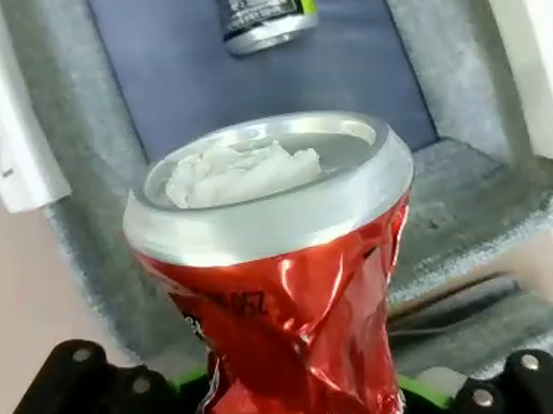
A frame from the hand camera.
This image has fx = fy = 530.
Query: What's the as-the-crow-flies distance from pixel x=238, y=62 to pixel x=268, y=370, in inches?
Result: ~9.0 in.
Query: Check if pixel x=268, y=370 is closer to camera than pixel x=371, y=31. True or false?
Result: True.
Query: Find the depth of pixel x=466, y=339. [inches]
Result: ~10.3 in.
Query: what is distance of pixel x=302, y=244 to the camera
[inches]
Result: ~3.2 in.
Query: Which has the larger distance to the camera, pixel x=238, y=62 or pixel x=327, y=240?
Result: Pixel x=238, y=62.
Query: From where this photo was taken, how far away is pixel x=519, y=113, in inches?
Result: ~10.0 in.
